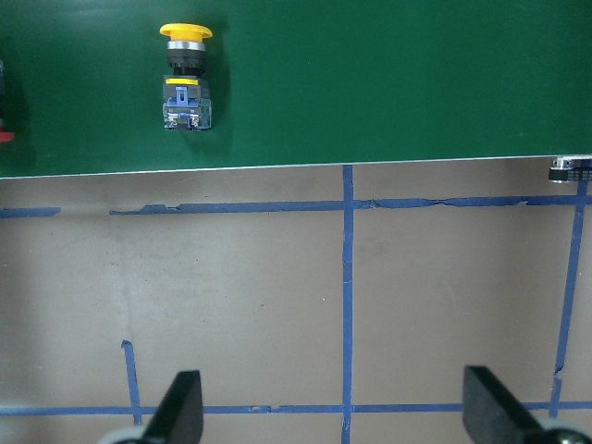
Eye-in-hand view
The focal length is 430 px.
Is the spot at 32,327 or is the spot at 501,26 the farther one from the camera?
the spot at 32,327
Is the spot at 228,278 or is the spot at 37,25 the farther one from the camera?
the spot at 228,278
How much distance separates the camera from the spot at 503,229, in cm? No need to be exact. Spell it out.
forty-four centimetres
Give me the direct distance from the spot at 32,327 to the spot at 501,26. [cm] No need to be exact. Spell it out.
fifty-five centimetres
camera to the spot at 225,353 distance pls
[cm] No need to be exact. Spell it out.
forty-eight centimetres
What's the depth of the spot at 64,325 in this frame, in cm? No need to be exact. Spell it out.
forty-eight centimetres
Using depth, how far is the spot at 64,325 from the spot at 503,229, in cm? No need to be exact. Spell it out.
forty-nine centimetres
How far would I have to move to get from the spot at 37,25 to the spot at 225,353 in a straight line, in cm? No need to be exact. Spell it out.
thirty-six centimetres
